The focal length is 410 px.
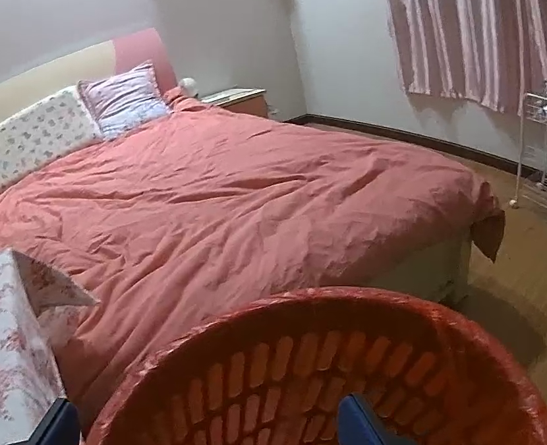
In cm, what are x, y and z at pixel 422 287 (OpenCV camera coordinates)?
(40.6, 16.1, 104.2)

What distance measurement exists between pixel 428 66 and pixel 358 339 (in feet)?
7.45

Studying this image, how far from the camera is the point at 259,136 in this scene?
59.62 inches

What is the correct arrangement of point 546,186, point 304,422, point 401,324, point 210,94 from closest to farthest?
point 401,324
point 304,422
point 546,186
point 210,94

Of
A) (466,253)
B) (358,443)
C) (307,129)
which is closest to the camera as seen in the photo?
(358,443)

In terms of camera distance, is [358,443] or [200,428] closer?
[358,443]

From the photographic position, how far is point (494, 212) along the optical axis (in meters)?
1.03

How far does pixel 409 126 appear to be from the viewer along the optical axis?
253.9 centimetres

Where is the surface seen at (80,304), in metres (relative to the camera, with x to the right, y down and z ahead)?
(-0.288, 0.118, 0.552)

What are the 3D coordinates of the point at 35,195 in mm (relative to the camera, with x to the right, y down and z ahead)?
(-971, -146, 1479)

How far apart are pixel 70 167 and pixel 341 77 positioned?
6.421ft

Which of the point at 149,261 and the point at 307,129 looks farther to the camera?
the point at 307,129

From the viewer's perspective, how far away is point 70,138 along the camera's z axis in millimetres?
1890

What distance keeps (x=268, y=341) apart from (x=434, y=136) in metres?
2.45

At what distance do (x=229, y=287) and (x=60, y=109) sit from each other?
1735 mm

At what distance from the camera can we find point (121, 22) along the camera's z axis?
2149 mm

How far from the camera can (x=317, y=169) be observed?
3.679 ft

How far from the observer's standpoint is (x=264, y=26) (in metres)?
2.77

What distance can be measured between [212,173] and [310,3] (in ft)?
6.80

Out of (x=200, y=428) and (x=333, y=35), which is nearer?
(x=200, y=428)

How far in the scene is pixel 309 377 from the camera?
30.5 centimetres

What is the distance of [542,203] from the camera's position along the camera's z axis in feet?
5.51

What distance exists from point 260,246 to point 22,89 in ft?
6.07
